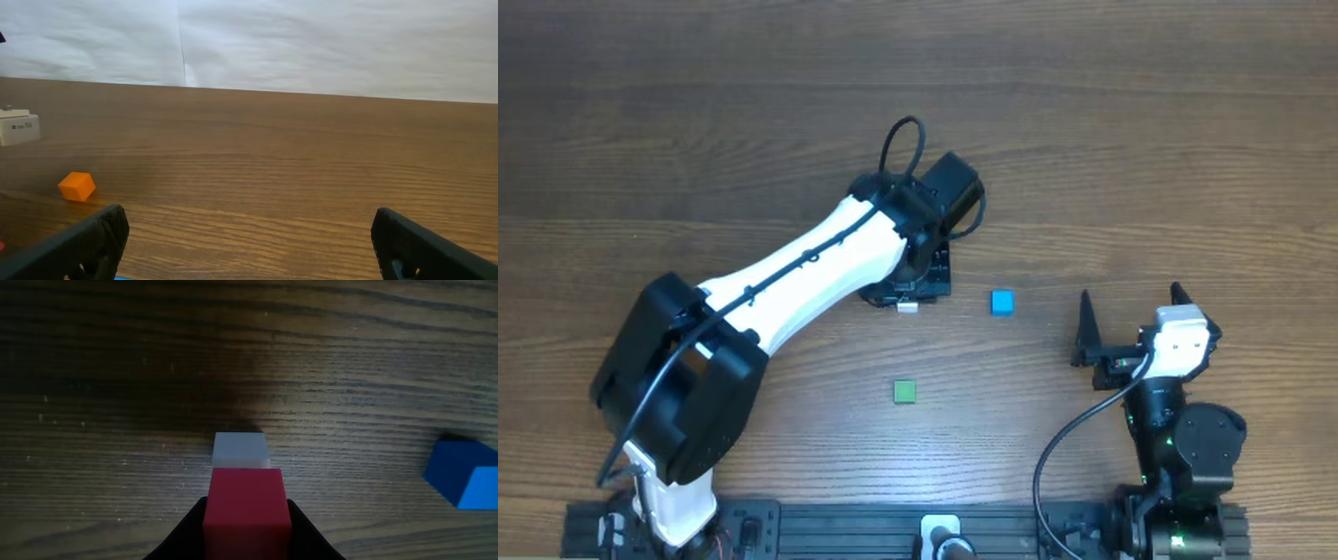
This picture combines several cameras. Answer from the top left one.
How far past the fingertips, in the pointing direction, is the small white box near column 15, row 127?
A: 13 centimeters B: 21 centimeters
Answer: A
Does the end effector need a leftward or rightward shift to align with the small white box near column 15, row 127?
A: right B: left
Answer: B
